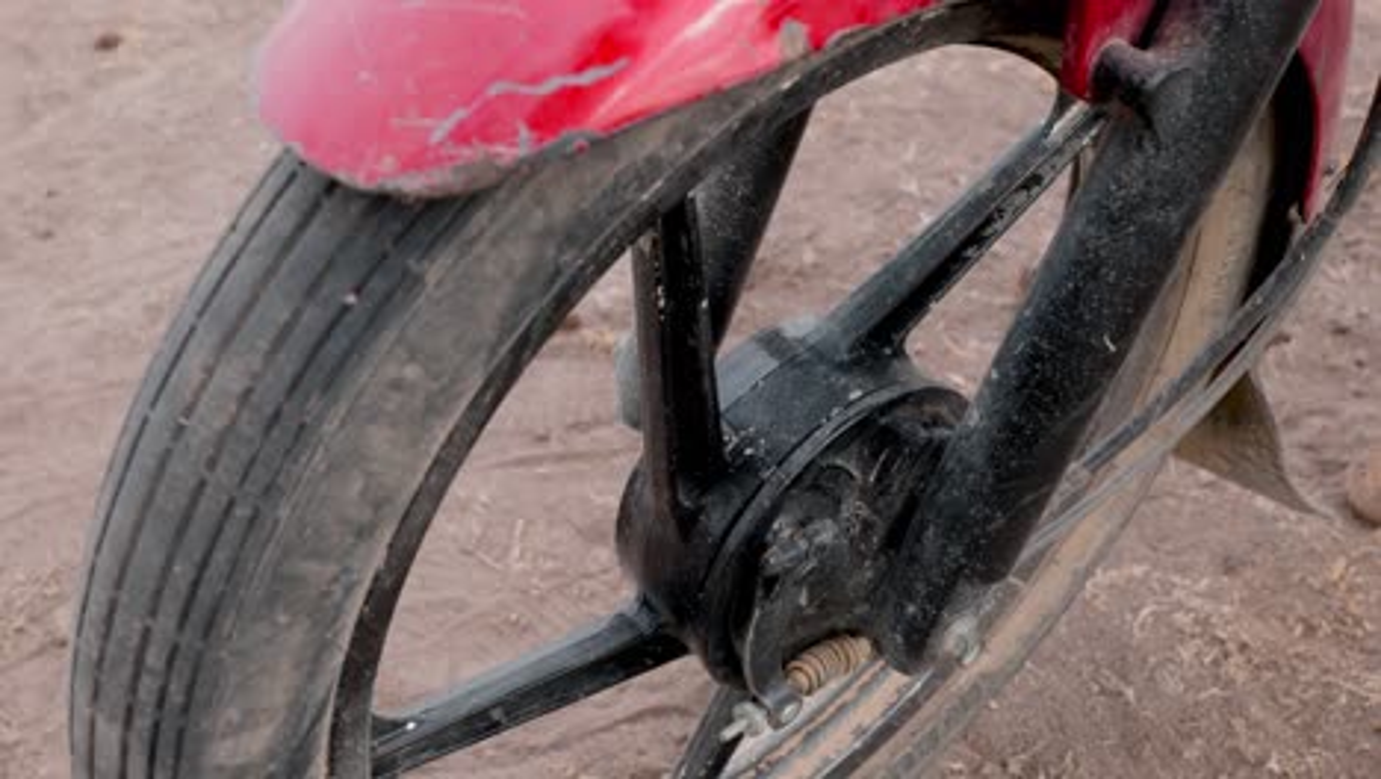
- Euclidean distance the spoke located at (677, 367) to the spot at pixel (1217, 107): 25 centimetres
- depth difference (the rusty metal part located at (827, 662) farther than the spot at pixel (290, 582)): 25 centimetres
- the spoke located at (677, 367) z-depth: 127 centimetres
- the wheel hub located at (792, 506) distance from viewpoint: 131 centimetres
